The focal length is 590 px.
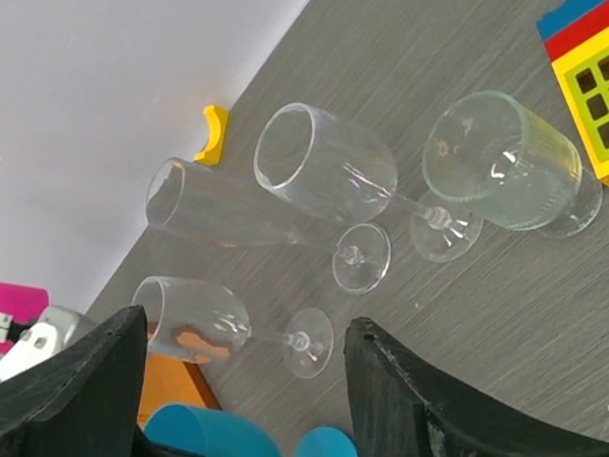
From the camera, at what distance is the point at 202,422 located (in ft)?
1.261

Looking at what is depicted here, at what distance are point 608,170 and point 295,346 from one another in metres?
0.321

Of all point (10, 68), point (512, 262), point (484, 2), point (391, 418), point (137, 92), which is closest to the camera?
point (391, 418)

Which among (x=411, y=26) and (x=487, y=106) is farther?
(x=411, y=26)

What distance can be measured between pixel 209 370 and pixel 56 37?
1.415 feet

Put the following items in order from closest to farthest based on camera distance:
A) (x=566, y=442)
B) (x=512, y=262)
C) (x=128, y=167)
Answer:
(x=566, y=442), (x=512, y=262), (x=128, y=167)

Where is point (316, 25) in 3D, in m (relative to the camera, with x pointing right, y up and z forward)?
(0.012, 0.235, 0.696)

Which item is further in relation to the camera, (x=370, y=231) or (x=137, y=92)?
(x=137, y=92)

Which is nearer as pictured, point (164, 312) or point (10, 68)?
point (164, 312)

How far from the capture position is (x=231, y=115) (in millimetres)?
792

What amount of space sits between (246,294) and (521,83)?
352 millimetres

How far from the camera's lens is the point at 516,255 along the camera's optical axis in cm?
43.7

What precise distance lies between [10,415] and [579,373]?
37.9 cm

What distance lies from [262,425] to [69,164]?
45.9cm

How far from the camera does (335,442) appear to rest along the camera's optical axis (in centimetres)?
50.0

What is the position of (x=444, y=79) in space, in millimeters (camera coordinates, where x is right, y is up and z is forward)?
(120, 130, 532)

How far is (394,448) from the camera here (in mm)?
95

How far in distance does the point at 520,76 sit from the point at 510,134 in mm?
125

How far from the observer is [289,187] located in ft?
1.179

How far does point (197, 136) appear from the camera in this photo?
2.749 feet

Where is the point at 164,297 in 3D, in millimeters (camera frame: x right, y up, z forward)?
(-94, -47, 387)

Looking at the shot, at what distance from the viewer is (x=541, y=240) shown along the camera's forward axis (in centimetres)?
42.7

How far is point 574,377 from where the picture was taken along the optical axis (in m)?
0.384
